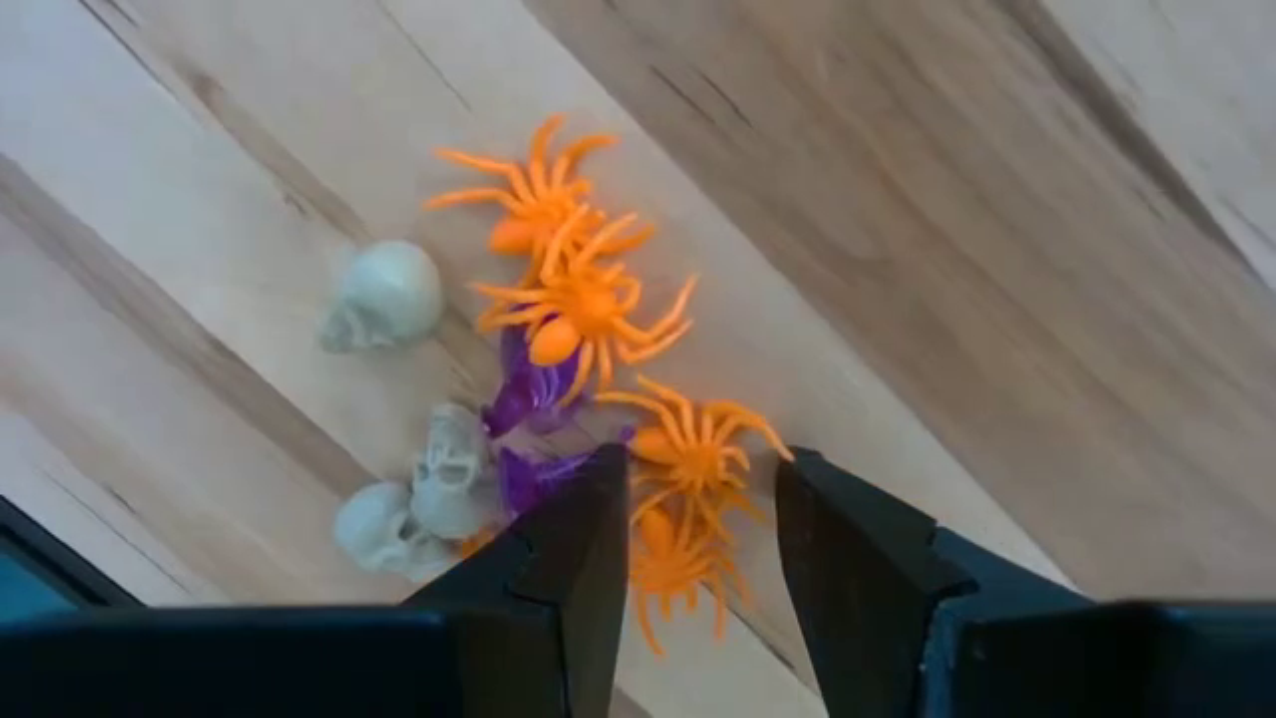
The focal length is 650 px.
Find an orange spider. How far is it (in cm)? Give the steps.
Position in the image: (573, 310)
Opposite edges: (549, 246), (631, 364)
Apparent span = √((631 − 549)² + (364 − 246)²) = 144 px
Real span ≈ 2.2 cm
Distance = focal length × real span ÷ apparent span = 650 × 2.2 ÷ 144 = 9.9 cm
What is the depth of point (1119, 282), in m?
0.09
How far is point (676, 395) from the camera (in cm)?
10.6
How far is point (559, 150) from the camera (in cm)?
9.4
